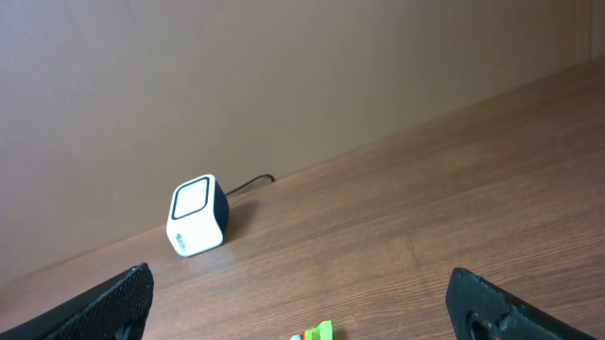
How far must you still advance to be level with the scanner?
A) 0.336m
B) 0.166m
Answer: A
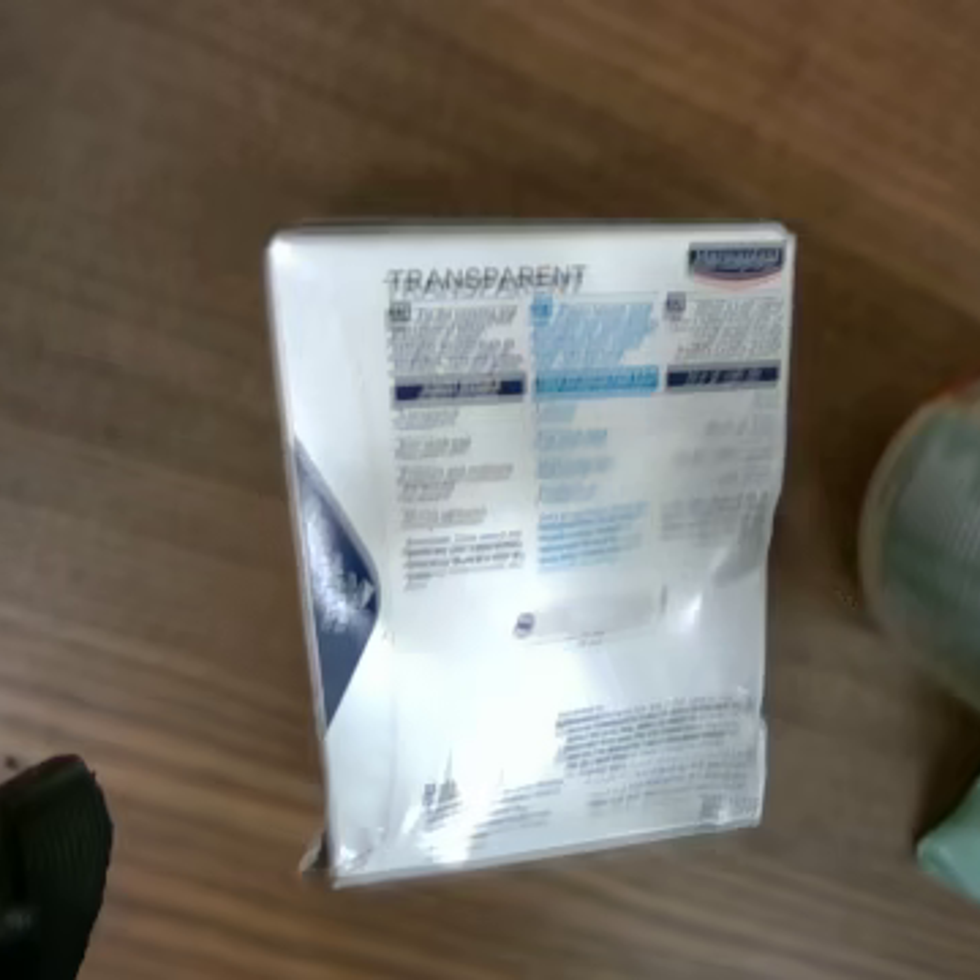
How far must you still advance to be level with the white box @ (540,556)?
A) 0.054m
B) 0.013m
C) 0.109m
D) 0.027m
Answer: A
